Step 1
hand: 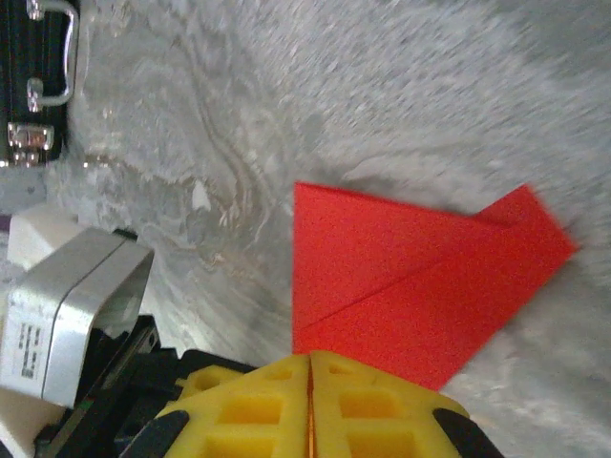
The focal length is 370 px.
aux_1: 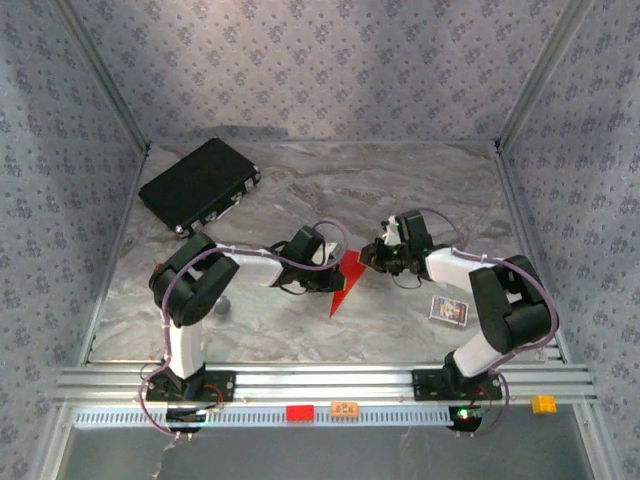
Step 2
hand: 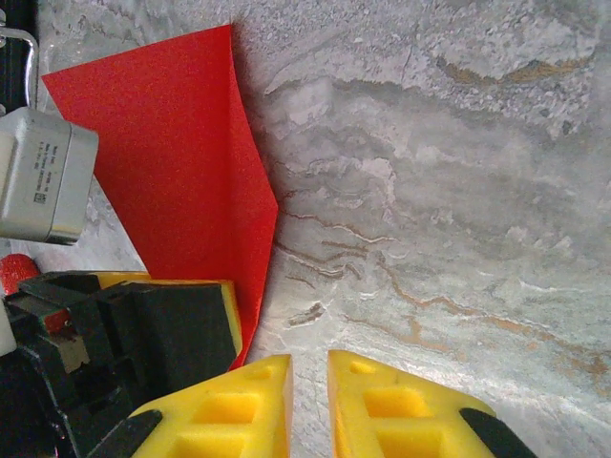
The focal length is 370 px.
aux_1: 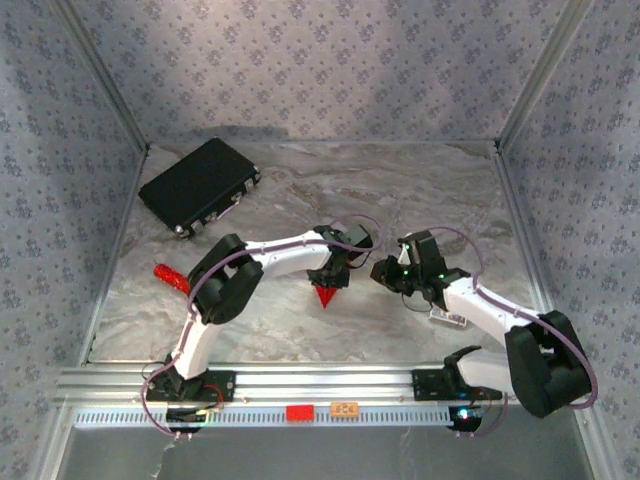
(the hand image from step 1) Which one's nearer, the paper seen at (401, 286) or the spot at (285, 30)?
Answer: paper seen at (401, 286)
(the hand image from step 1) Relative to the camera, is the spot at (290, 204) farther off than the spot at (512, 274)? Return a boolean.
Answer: true
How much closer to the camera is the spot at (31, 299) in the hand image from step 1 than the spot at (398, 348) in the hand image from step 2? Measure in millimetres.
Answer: 37
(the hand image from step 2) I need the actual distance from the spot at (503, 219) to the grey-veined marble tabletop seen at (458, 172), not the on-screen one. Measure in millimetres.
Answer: 20
